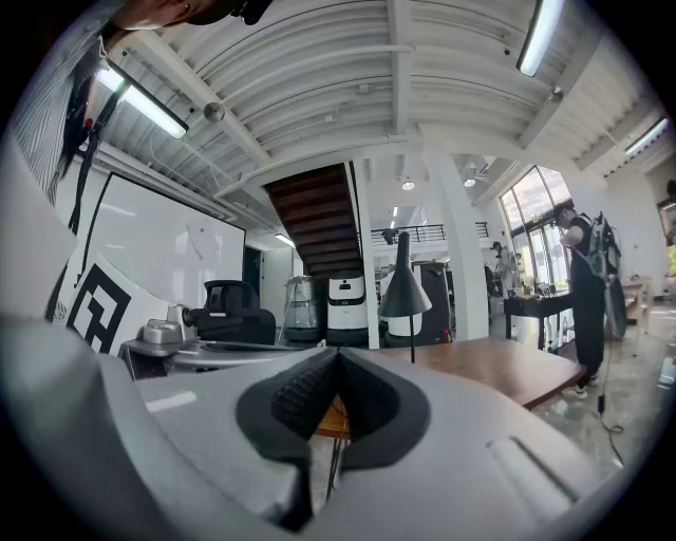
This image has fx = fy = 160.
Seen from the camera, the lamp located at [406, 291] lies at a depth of 0.39 m.
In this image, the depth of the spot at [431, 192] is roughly 5.61 m.
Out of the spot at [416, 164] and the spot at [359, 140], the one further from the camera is the spot at [416, 164].
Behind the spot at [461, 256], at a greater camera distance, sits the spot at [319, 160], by 0.55 m.
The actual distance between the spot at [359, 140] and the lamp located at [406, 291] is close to 1.90 m.
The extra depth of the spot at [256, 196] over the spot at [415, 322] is 0.69 m.
